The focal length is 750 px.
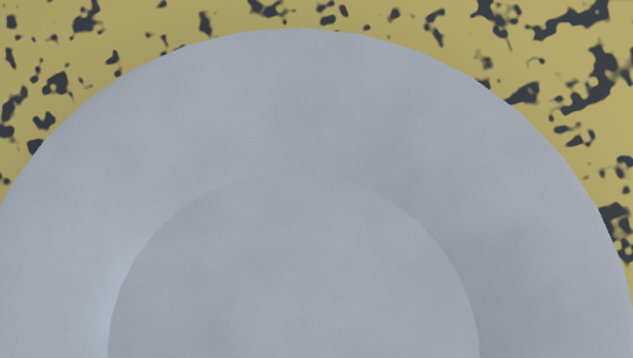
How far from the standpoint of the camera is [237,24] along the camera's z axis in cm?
29.1

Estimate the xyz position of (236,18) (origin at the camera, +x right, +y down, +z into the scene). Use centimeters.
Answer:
(-3.1, -6.2, 29.1)

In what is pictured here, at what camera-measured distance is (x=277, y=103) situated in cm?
27.8

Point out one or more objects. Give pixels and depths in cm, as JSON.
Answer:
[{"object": "plate", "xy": [298, 301], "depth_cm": 28.3}]

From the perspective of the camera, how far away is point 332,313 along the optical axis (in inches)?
11.12

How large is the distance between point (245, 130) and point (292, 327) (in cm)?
7.6

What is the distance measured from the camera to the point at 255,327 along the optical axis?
0.28 metres

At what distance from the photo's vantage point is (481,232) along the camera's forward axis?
0.913ft

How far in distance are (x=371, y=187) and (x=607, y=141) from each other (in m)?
0.09

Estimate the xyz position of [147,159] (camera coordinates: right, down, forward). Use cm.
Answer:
(-6.4, -0.7, 27.9)

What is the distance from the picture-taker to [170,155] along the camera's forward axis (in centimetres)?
27.9

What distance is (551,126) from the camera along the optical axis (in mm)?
288

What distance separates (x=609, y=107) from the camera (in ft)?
0.95

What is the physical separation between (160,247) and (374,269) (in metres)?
0.08
